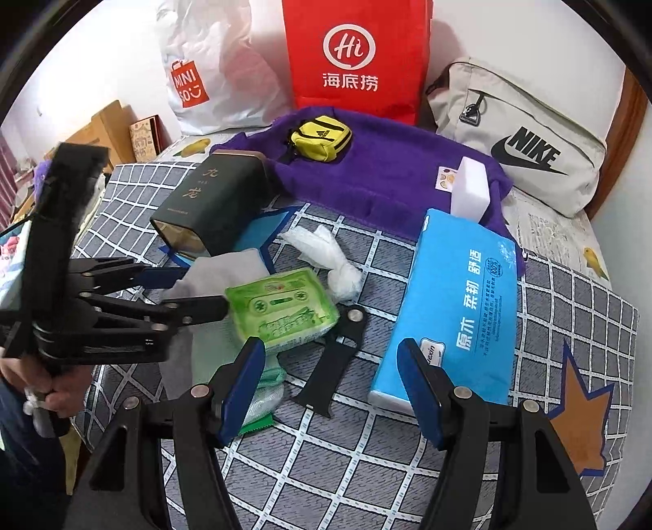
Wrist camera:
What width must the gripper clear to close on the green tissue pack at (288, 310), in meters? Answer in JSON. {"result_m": 0.074}
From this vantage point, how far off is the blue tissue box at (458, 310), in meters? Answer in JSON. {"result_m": 0.143}
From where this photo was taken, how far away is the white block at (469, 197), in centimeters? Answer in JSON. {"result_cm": 21.7}
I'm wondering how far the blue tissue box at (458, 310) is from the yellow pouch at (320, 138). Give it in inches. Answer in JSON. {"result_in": 11.3}
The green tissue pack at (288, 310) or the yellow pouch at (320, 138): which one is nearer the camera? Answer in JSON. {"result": "green tissue pack"}
